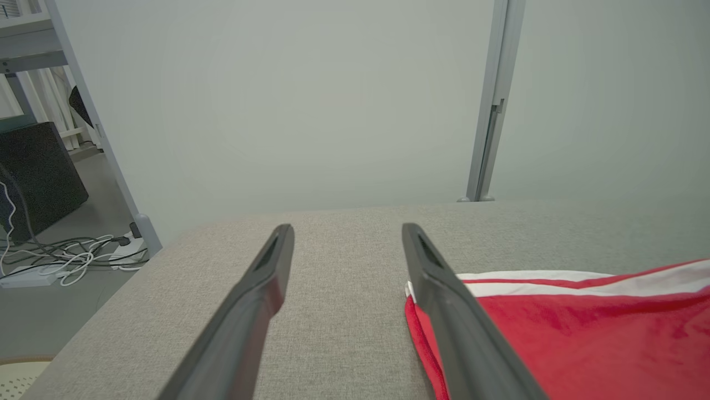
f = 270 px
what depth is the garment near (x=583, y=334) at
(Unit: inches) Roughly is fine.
8 inches
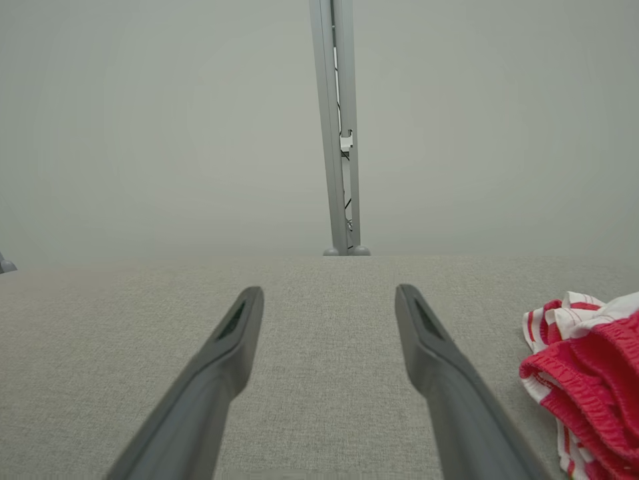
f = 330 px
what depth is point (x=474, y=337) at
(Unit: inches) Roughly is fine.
12 inches
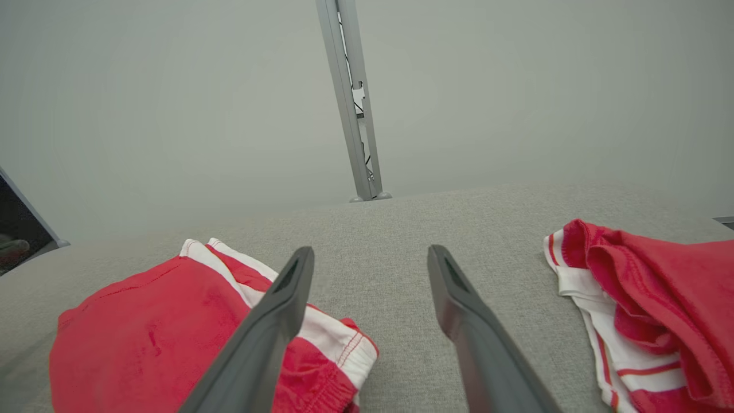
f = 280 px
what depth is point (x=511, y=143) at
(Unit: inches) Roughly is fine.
25 inches
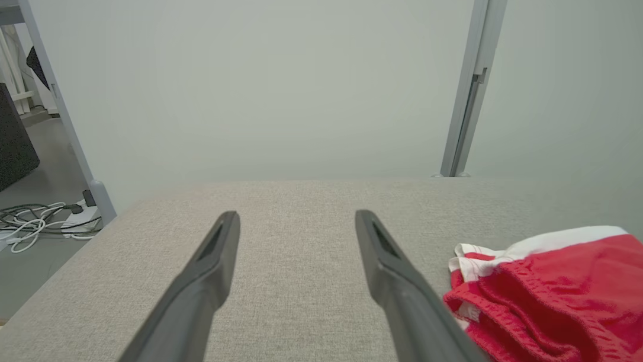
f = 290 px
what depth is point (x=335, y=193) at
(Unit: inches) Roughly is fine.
17 inches
